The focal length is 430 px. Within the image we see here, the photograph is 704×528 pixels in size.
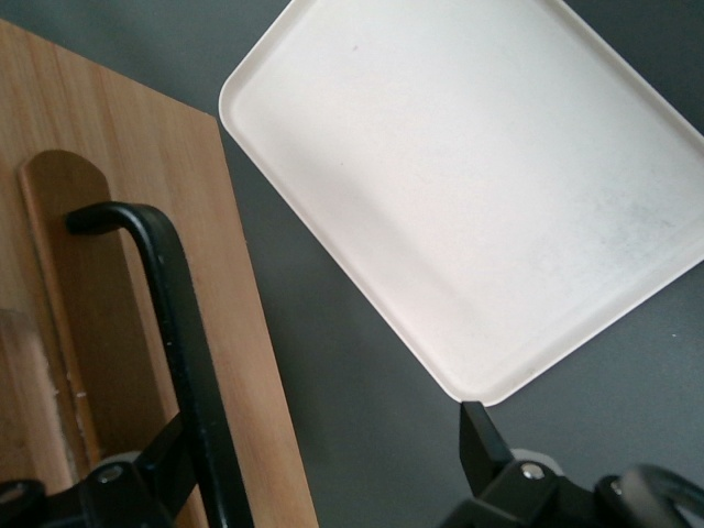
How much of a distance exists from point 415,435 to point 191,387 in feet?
1.06

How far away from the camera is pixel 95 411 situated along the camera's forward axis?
0.13 meters

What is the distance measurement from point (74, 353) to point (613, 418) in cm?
37.9

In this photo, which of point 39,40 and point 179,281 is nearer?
point 179,281

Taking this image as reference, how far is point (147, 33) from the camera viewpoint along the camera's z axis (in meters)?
0.43

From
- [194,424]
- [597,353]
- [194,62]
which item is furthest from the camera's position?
[194,62]

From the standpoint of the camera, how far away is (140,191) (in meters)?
0.18

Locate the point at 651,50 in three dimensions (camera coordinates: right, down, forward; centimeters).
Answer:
(21.6, -15.8, 30.9)

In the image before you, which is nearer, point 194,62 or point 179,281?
point 179,281

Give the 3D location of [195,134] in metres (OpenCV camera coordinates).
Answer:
(-0.088, -0.070, 0.229)

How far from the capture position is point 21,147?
0.14 metres

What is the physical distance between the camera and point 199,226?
0.21 metres

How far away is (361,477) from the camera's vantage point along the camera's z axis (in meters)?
0.41

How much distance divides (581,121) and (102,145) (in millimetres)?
325

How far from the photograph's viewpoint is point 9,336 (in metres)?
0.12

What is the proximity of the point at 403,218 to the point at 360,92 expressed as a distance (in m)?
0.12

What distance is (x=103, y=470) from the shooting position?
0.321ft

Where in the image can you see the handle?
(177, 309)
